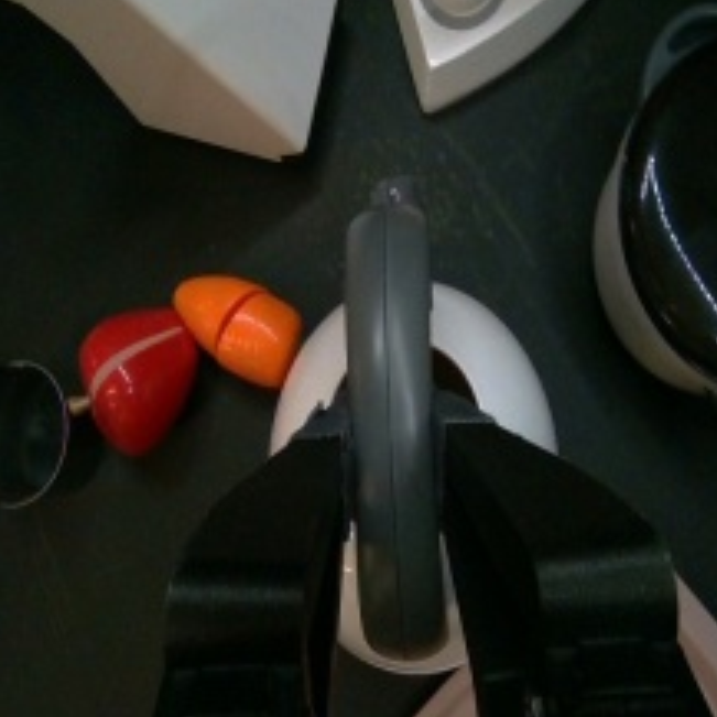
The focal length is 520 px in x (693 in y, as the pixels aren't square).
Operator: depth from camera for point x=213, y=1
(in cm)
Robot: Its depth is about 22.3 centimetres.
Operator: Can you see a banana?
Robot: nope
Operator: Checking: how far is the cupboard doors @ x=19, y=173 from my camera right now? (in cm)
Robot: I can't spot any cupboard doors.
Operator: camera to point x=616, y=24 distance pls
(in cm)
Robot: 27.8 centimetres.
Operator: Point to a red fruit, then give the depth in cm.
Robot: x=137, y=375, 25.1 centimetres
